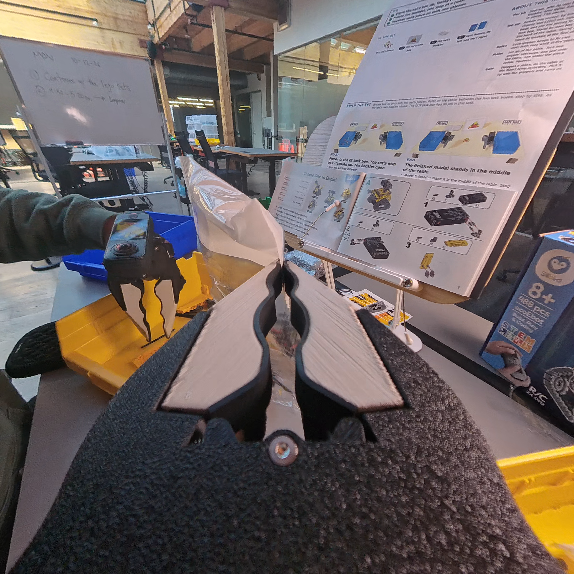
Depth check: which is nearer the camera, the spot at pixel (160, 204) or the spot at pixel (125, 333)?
spot at pixel (125, 333)
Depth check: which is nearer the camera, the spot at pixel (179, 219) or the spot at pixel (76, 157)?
spot at pixel (179, 219)
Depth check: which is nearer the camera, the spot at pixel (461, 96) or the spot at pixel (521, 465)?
spot at pixel (521, 465)
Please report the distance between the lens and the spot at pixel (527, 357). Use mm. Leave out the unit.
368
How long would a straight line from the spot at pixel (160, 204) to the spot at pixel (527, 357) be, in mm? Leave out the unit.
4564
